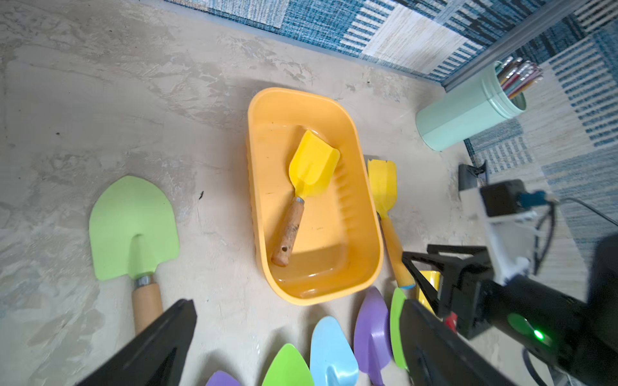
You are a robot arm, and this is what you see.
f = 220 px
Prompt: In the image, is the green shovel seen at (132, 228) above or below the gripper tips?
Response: Above.

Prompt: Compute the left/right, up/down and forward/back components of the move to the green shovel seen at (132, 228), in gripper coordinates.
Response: Left 171 mm, down 48 mm and forward 119 mm.

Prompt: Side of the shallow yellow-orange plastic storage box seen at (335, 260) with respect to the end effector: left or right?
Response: Right.

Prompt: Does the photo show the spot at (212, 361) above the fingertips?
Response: No.

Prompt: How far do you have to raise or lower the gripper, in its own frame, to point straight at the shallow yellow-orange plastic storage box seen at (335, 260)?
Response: Down 144 mm.

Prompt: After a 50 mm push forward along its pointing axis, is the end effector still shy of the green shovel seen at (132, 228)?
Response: Yes.

